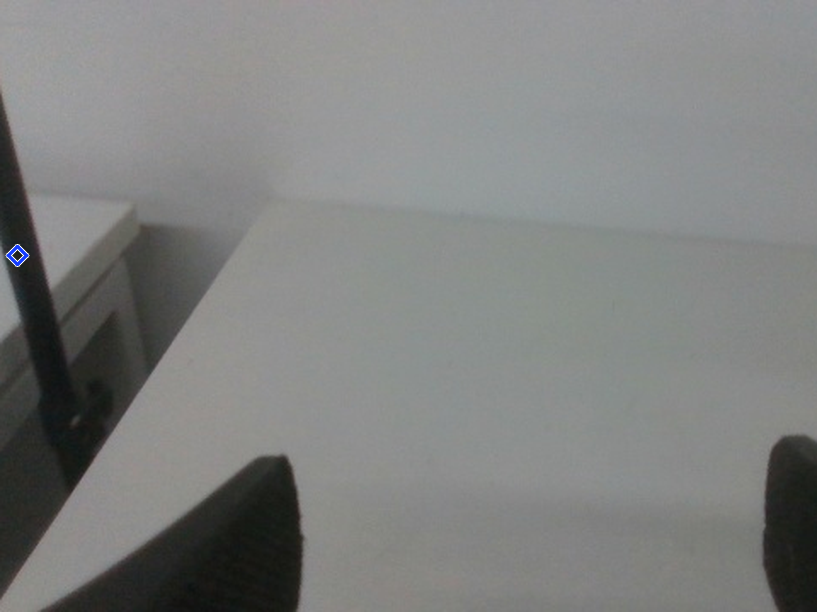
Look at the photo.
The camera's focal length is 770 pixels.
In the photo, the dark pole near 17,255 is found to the left of the gripper.
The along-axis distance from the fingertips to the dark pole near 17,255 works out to 299 mm.
